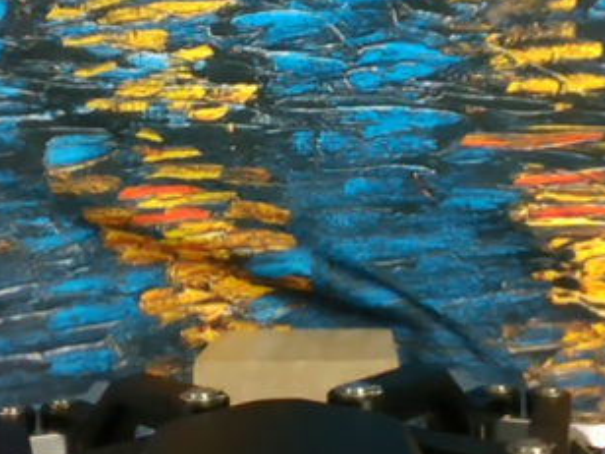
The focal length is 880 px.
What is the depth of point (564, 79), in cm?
31.3
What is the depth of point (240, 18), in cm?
32.2
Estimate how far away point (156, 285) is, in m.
0.319
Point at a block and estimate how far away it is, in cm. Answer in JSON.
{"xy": [262, 364], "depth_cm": 25.5}
